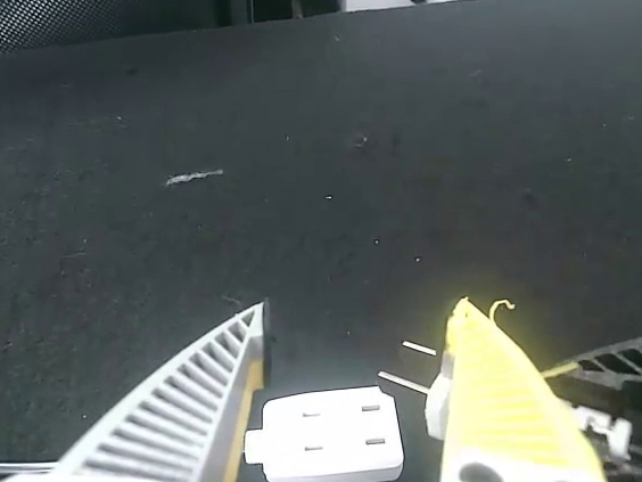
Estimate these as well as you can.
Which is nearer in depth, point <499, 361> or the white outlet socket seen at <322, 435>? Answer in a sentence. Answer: It's point <499, 361>.
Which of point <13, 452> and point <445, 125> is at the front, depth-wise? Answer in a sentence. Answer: The closer one is point <13, 452>.
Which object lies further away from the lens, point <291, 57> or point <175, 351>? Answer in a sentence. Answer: Point <291, 57> sits farther back.
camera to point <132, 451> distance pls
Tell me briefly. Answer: Close to 0.080 m.
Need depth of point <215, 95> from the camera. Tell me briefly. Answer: Around 0.375 m.
